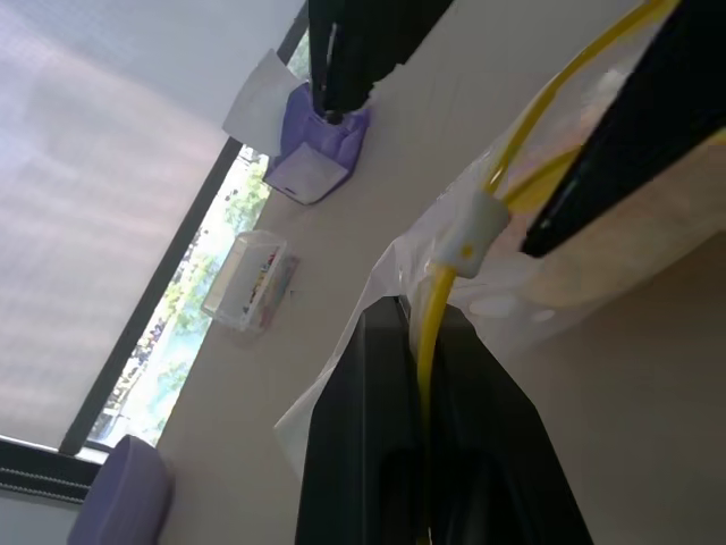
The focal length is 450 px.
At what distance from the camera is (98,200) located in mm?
769

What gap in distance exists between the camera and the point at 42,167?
0.727m

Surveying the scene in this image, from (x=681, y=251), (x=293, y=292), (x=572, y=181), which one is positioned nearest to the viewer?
(x=572, y=181)

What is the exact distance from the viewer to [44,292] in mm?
736

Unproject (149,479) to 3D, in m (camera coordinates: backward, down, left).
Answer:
(-0.418, 0.192, 0.199)

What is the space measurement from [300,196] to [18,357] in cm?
57.2

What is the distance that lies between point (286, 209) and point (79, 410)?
1.690 ft

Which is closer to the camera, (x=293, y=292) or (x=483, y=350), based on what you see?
(x=483, y=350)

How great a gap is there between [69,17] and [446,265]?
36.54 inches

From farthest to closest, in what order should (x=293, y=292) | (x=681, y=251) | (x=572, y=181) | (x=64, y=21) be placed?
(x=64, y=21) → (x=293, y=292) → (x=681, y=251) → (x=572, y=181)

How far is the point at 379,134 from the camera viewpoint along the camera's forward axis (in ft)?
1.483

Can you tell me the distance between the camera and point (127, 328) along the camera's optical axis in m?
0.784

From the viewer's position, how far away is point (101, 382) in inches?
30.11

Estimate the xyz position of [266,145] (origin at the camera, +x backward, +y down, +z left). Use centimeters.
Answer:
(-45.9, -13.3, 9.8)

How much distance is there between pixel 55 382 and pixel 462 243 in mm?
874

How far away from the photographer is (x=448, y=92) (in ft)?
1.216

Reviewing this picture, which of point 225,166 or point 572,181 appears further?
point 225,166

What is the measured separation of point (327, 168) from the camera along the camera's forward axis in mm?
455

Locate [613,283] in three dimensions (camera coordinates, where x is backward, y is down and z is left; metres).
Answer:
(-0.162, 0.003, -0.092)

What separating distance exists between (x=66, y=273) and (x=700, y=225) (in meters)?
0.857

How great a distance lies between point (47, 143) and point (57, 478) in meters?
0.529

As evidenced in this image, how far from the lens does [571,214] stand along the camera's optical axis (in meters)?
0.065
